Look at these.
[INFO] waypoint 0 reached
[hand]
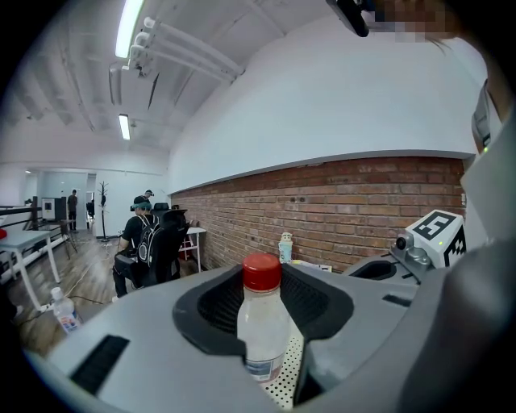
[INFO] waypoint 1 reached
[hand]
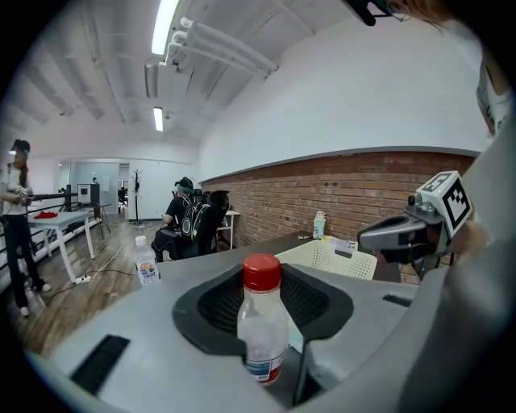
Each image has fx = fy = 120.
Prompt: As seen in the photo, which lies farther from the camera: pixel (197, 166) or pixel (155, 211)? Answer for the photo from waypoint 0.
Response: pixel (155, 211)

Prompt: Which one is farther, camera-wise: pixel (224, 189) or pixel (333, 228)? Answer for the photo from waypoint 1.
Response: pixel (224, 189)

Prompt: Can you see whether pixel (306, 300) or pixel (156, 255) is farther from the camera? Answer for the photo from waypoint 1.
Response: pixel (156, 255)

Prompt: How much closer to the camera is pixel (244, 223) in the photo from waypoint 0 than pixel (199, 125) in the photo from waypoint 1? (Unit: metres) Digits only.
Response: 1.99

